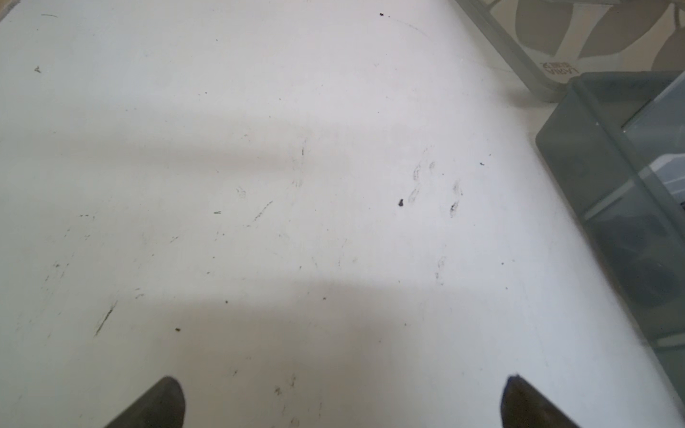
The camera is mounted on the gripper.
Query: Estimate the camera's range to pixel [603, 196].
Result: Around 17 cm
Query: Report the depth value at pixel [299, 353].
Result: Around 14 cm
Query: If you stretched a string from pixel [48, 220] straight to pixel [305, 45], how long would it be?
Result: Around 20 cm
